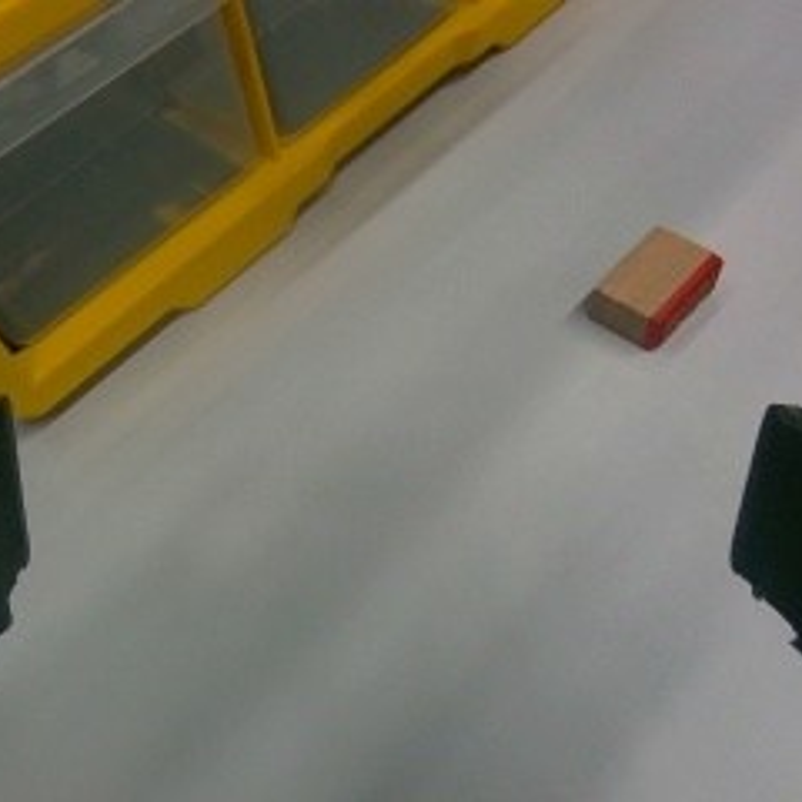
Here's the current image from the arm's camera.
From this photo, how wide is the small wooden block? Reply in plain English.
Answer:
The small wooden block is approximately 26 mm in width.
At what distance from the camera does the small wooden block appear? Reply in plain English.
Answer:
Seen from the camera, the small wooden block lies at a depth of 226 mm.
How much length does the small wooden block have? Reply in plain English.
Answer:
The estimate for the length of the small wooden block is 38 mm.
